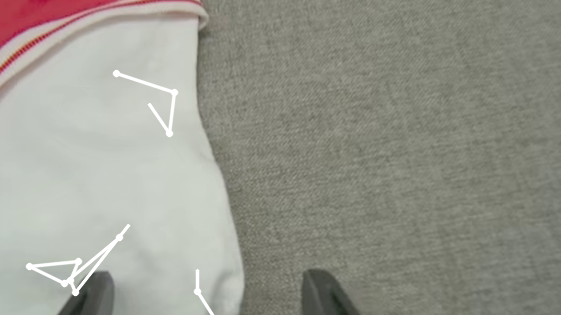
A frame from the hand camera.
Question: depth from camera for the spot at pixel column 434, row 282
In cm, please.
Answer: 11.5 cm

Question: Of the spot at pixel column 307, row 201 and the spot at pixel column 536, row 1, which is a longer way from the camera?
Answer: the spot at pixel column 536, row 1

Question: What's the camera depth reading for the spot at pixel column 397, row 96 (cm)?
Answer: 14.0 cm

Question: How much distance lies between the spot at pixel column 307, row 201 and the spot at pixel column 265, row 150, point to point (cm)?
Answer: 1.9 cm

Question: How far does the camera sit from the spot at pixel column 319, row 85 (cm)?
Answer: 14.3 cm

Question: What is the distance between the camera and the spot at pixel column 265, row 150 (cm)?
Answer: 13.3 cm

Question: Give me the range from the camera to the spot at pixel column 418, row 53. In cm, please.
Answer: 14.8 cm

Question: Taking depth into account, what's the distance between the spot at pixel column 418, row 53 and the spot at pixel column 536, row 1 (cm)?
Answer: 4.0 cm

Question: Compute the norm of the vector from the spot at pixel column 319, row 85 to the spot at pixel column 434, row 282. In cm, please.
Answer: 6.3 cm

